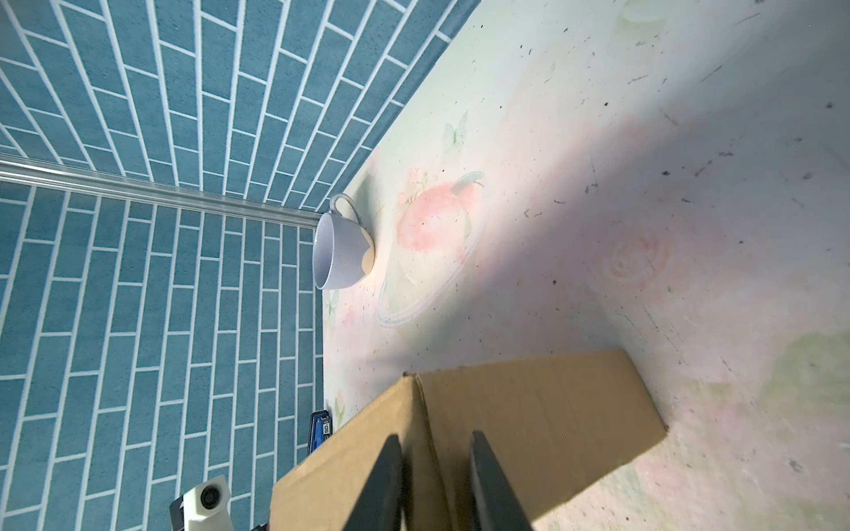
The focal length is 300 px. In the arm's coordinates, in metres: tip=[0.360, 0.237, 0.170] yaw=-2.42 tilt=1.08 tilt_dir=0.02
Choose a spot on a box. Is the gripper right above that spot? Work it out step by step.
Box: pixel (565, 413)
Spot straight below the gripper: (596, 399)
Error right in the image ≈ 0.006 m (measured in the arm's xy plane; from this camera angle, the point appears left of the landing spot)
Error up in the image ≈ 0.001 m
Image right, in the arm's axes = (cos(yaw), sin(yaw)) = (cos(-2.42), sin(-2.42)) = (-0.751, -0.661)
Image up, in the arm's axes = (-sin(yaw), cos(yaw)) = (0.661, -0.751)
Move = error right × image right + error up × image up = 0.006 × (-0.751, -0.661) + 0.001 × (0.661, -0.751) = (-0.004, -0.005) m
Target = tip + move = (0.360, 0.237) + (-0.004, -0.005) = (0.356, 0.232) m
Length of the move = √((-0.004)² + (-0.005)²) = 0.006 m
Lined up (within 0.02 m)? 0.006 < 0.02, so yes
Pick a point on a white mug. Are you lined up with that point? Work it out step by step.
White mug: pixel (343, 246)
Spot straight below the gripper: (596, 399)
Error right in the image ≈ -0.365 m
Error up in the image ≈ 0.142 m
Image right, in the arm's axes = (cos(yaw), sin(yaw)) = (cos(-2.42), sin(-2.42)) = (-0.751, -0.661)
Image up, in the arm's axes = (-sin(yaw), cos(yaw)) = (0.661, -0.751)
Move = error right × image right + error up × image up = -0.365 × (-0.751, -0.661) + 0.142 × (0.661, -0.751) = (0.368, 0.135) m
Target = tip + move = (0.360, 0.237) + (0.368, 0.135) = (0.728, 0.372) m
Length of the move = √(0.368² + 0.135²) = 0.392 m
Lined up (within 0.02 m)? 0.392 ≥ 0.02, so no
